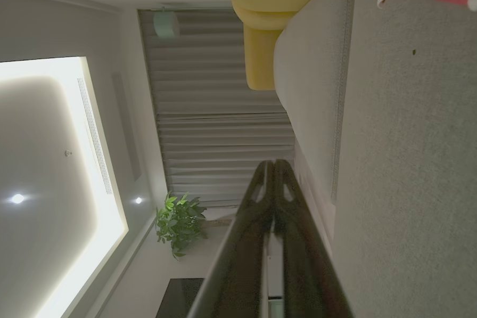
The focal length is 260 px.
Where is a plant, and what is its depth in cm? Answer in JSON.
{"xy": [179, 230], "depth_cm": 337.2}
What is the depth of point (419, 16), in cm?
19.3
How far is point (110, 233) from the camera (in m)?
3.278
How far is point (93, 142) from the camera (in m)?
2.850
